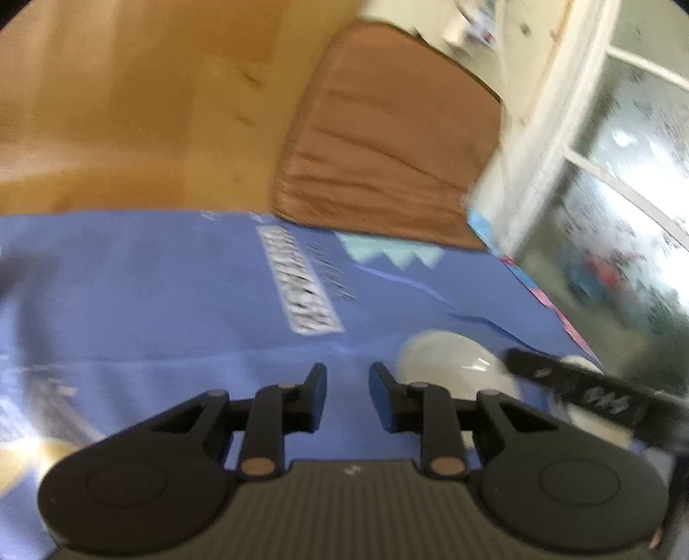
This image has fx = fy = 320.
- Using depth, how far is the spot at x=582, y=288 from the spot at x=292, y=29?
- 64.5 cm
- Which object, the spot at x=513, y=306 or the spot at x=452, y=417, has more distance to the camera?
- the spot at x=513, y=306
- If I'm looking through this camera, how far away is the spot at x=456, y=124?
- 45.1 cm
